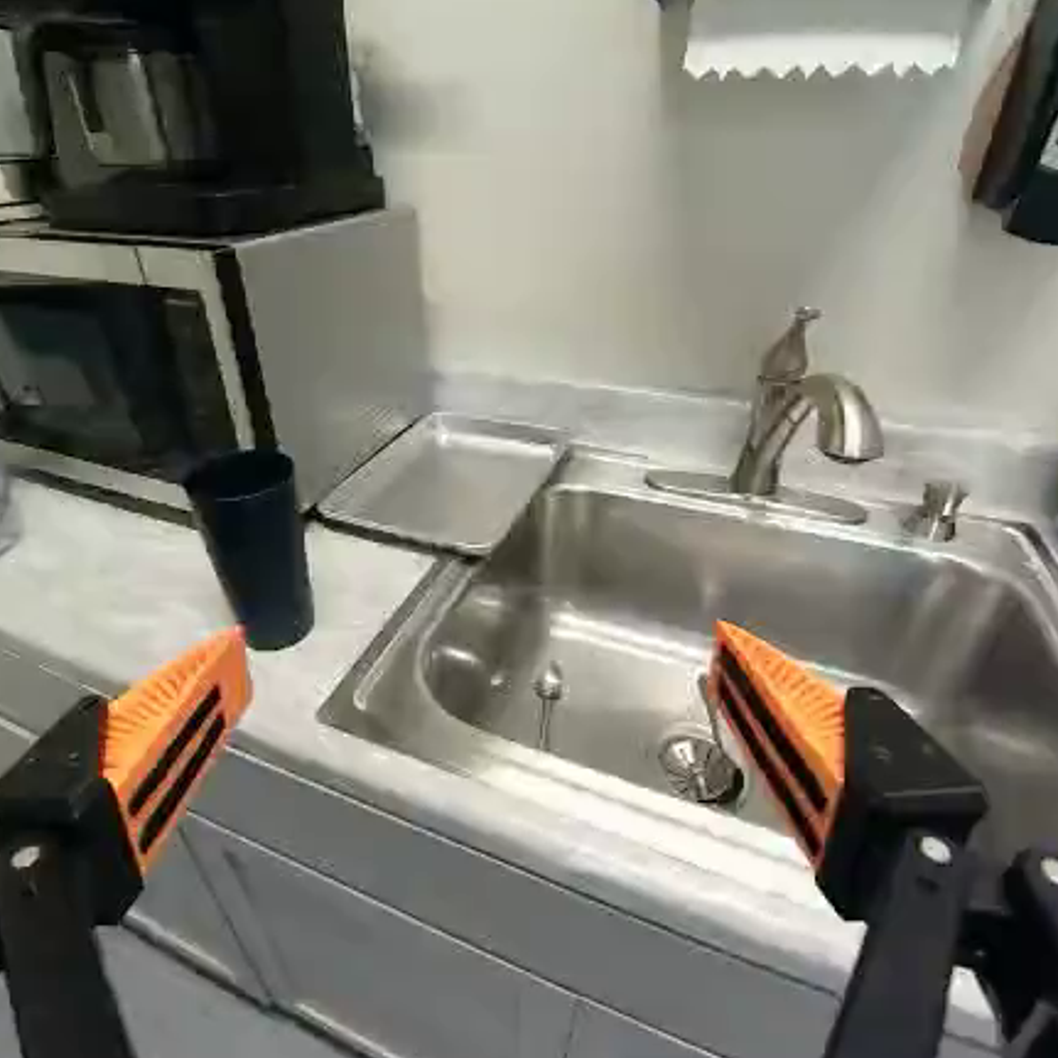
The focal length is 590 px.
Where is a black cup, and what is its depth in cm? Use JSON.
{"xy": [251, 548], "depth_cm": 47.5}
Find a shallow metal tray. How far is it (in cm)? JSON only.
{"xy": [445, 487], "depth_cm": 78.0}
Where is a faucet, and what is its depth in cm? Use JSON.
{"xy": [789, 413], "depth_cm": 62.2}
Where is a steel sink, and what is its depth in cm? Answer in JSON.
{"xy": [651, 629], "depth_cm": 80.5}
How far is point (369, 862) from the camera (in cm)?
50.7
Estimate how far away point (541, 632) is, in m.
0.81
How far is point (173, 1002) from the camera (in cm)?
100.5
